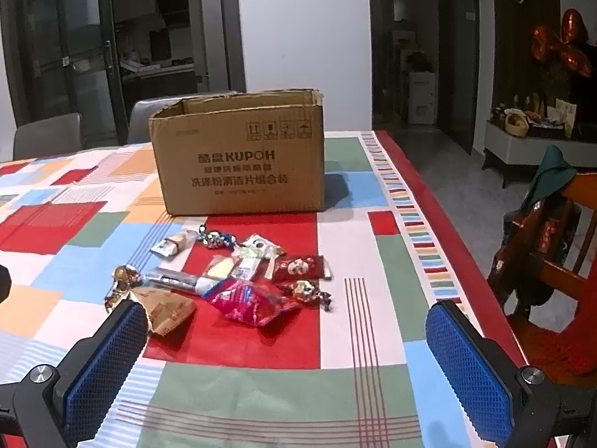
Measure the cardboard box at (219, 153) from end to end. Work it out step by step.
True size ≈ 23.0 cm
Endpoints: (155, 156), (323, 149)
Apparent size = sqrt((323 - 155)^2 + (156 - 149)^2) = 168 px
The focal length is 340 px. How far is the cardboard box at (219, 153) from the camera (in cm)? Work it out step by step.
Distance from the camera = focal length * true size / apparent size = 340 * 23.0 / 168 = 46.5 cm
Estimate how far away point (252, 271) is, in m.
0.360
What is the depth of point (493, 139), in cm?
218.0
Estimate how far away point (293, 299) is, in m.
0.329
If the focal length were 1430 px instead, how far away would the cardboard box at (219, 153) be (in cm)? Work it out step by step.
Distance from the camera = focal length * true size / apparent size = 1430 * 23.0 / 168 = 195.8 cm
